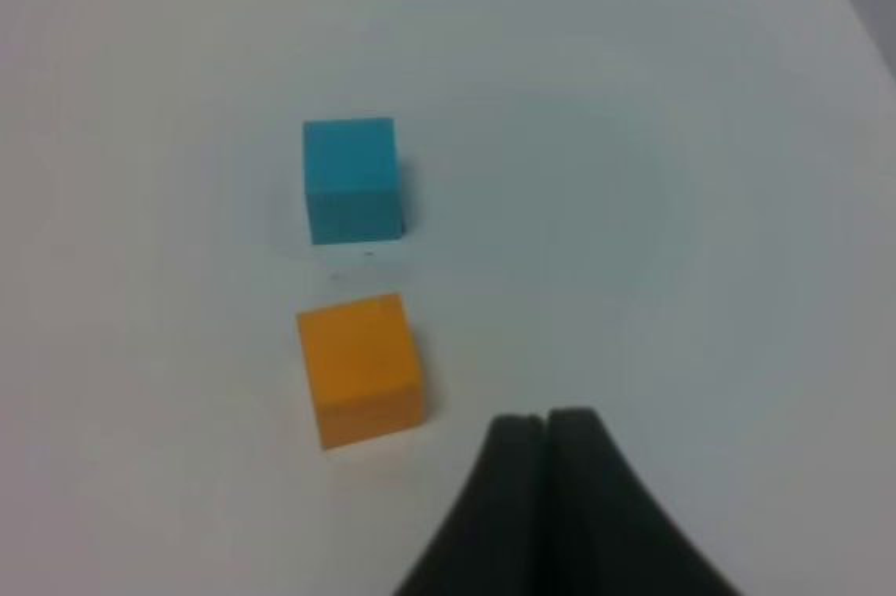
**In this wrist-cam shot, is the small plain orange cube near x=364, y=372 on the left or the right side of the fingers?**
Left.

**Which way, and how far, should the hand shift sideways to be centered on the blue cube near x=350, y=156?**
6.2 cm to the left.

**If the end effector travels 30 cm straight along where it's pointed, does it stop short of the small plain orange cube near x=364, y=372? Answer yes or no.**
No.

